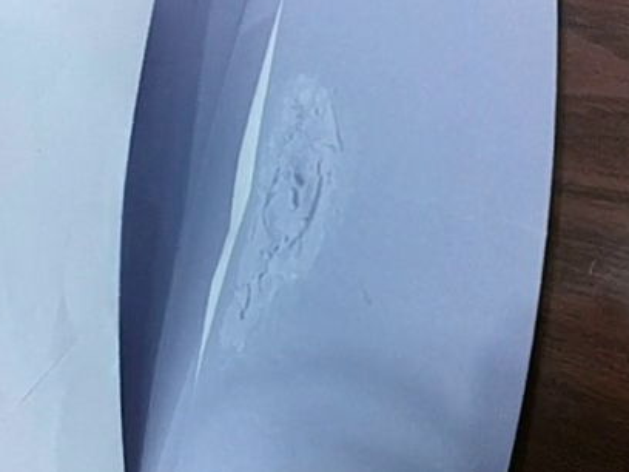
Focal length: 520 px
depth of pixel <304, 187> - 5.5 inches
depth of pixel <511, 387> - 3.8 inches
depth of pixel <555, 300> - 3.8 inches
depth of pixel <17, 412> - 5.5 inches
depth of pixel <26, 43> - 5.5 inches
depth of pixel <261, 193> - 5.9 inches
